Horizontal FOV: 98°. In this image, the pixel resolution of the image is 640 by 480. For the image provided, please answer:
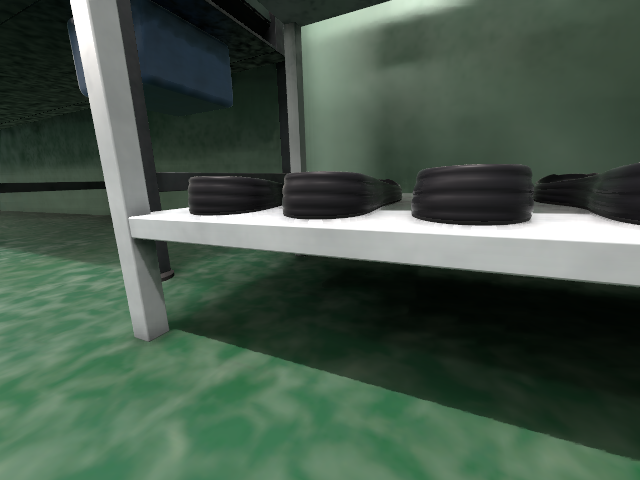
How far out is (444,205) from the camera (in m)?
0.21

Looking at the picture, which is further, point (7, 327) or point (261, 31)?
point (261, 31)

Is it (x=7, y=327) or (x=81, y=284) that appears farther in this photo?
(x=81, y=284)

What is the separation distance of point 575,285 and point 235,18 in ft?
3.16

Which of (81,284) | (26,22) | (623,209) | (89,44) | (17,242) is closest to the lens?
(623,209)

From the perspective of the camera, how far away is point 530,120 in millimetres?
844

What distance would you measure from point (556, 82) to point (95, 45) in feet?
3.54

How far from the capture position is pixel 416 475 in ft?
0.61

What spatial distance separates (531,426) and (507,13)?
1.08 meters

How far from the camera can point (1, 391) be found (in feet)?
0.90

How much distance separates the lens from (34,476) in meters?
0.19

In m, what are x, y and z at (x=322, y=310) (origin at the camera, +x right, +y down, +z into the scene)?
(0.004, 0.108, 0.424)

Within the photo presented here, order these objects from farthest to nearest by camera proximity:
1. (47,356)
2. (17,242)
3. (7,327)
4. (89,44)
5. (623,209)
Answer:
1. (17,242)
2. (7,327)
3. (47,356)
4. (89,44)
5. (623,209)

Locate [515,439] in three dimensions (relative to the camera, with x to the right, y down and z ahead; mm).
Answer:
(147, 150, 209)

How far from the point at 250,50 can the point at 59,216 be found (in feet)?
6.32

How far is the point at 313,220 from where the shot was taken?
0.818 ft

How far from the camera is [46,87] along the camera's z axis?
114.7 centimetres

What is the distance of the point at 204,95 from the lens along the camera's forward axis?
0.76 m

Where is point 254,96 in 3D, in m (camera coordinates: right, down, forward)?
(-0.289, -0.633, 1.225)

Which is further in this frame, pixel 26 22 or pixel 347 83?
pixel 347 83

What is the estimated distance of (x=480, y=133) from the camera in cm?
90.4

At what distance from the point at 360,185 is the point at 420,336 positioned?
0.21 m

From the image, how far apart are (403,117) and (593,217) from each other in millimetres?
882
